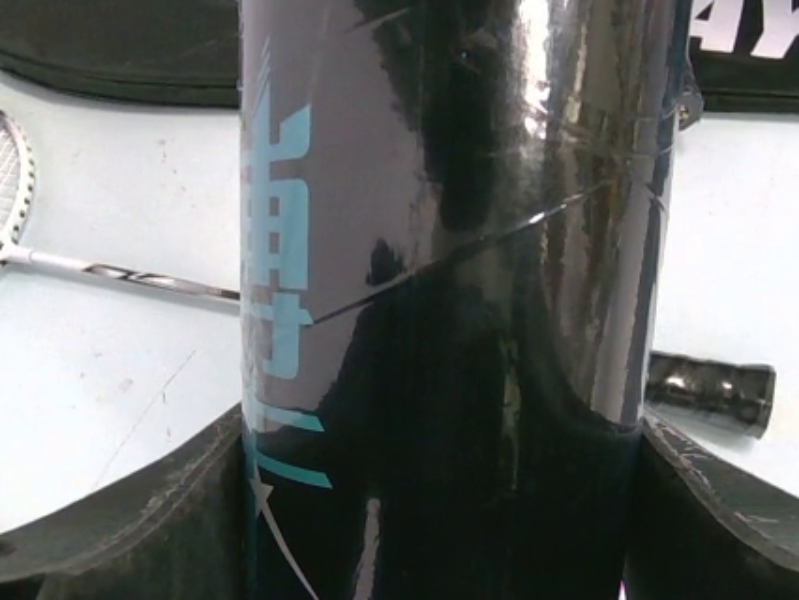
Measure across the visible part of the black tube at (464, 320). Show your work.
Physical size: about 6.0 cm
Edge pixels: (244, 320), (649, 320)
Size in the image = 649 - 244 = 405 px
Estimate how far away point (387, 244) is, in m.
0.09
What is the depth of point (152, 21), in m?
0.47
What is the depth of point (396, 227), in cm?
9.3
